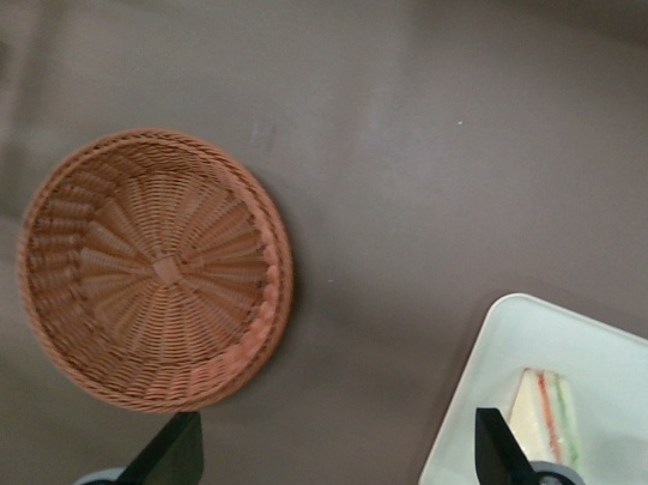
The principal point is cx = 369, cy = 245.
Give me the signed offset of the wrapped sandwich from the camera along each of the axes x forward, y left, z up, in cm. [49.5, -18.9, -17.8]
